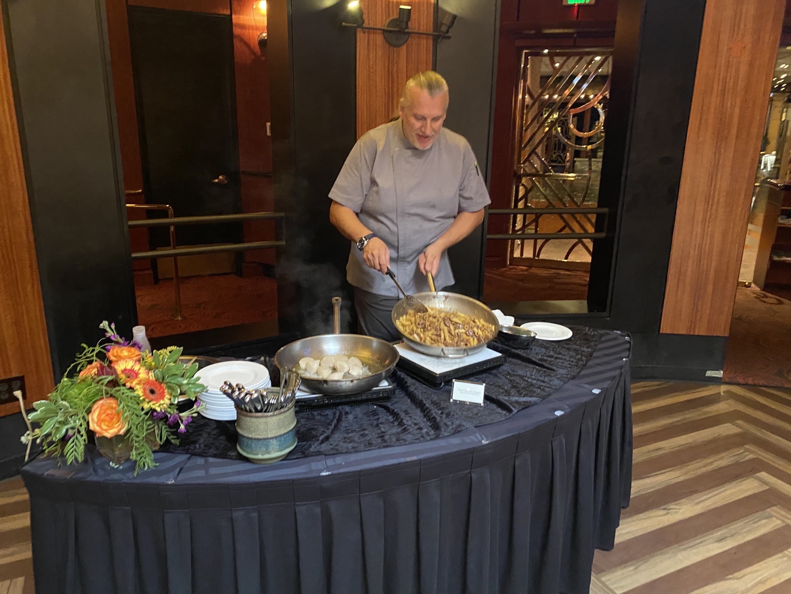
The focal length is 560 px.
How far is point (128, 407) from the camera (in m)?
1.085
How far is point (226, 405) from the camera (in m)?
1.375
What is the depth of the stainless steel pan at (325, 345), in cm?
156.4
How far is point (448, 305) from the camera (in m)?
1.838
